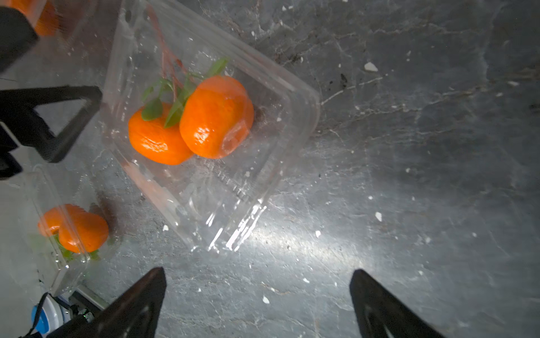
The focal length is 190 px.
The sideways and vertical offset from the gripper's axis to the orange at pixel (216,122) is 3 cm left and 5 cm up.
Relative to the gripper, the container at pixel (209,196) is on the left.
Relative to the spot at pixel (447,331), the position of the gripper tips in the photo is higher.
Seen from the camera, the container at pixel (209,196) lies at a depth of 22 cm.
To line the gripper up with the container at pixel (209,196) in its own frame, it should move 6 cm left and 4 cm down.
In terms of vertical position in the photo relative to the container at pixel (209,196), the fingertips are further down.
